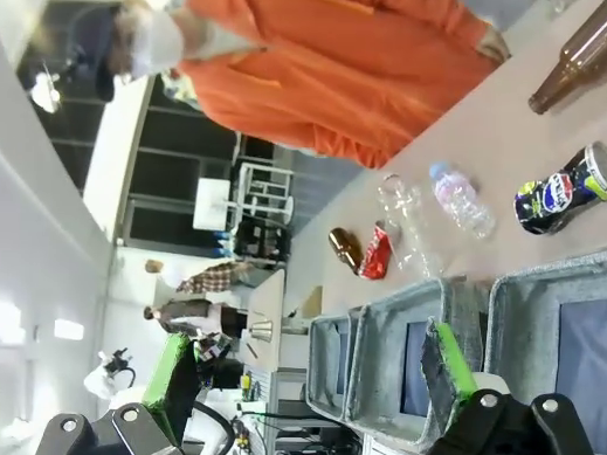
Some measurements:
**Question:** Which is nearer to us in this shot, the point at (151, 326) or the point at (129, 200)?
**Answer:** point at (151, 326)

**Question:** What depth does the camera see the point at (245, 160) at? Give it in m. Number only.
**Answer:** 5.85

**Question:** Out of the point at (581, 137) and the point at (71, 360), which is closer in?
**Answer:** point at (581, 137)

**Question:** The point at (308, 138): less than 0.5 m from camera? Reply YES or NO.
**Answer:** NO

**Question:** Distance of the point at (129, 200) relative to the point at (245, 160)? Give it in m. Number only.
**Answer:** 1.76

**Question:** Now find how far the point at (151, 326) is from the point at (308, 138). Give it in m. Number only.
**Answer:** 4.62

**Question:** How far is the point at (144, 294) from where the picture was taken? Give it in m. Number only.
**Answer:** 5.13

